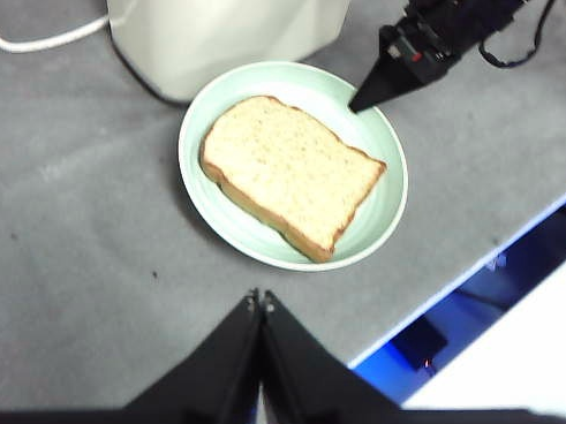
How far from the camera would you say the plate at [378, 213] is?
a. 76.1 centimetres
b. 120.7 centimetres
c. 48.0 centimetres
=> c. 48.0 centimetres
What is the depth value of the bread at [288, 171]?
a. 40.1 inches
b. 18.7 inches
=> b. 18.7 inches
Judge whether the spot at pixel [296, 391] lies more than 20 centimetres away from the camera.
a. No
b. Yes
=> a. No
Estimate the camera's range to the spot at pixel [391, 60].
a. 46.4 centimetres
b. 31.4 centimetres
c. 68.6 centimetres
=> a. 46.4 centimetres
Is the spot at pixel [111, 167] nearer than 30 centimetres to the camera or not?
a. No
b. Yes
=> a. No
